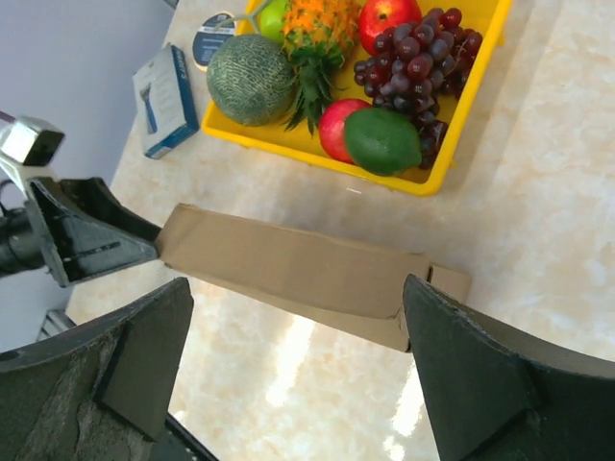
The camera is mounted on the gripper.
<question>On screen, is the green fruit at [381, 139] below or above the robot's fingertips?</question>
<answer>In the picture, the green fruit at [381, 139] is above the robot's fingertips.</answer>
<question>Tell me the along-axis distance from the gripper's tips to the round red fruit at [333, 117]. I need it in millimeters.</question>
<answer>I'd say 299 millimeters.</answer>
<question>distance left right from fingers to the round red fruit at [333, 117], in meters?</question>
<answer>I'd say 0.035 meters right.</answer>
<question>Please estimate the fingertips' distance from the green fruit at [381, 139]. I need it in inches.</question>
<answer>About 10.0 inches straight-line.</answer>
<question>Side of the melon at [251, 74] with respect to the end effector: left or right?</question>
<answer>Hmm, left.</answer>
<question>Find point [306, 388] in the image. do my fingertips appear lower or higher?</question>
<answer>The fingertips are higher in the image.</answer>
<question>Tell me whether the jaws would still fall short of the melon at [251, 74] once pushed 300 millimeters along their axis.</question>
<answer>Yes</answer>
